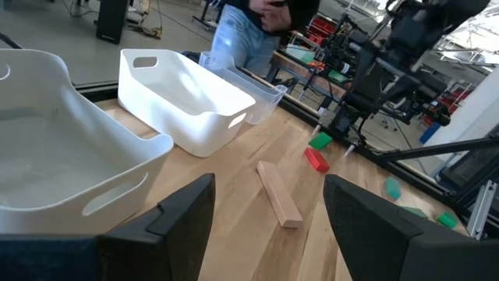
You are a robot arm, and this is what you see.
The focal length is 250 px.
Q1. How far are the pincers' tips from the red block in m? Answer in JSON.
A1. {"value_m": 0.419}

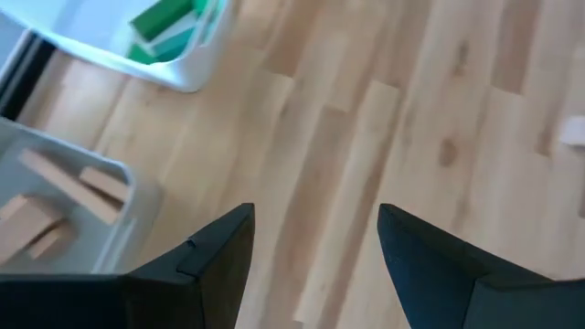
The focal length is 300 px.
Q2. How far are the pincers' tips from the block at (33, 160) in m? Answer in JSON.
A2. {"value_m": 0.323}

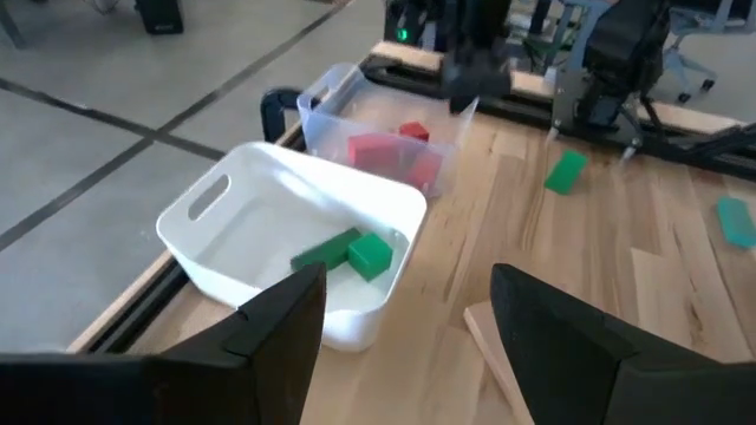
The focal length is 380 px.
Q3. How far are the pincers' tips from the red block at (427, 167) in m? Answer in JSON.
A3. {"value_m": 0.325}

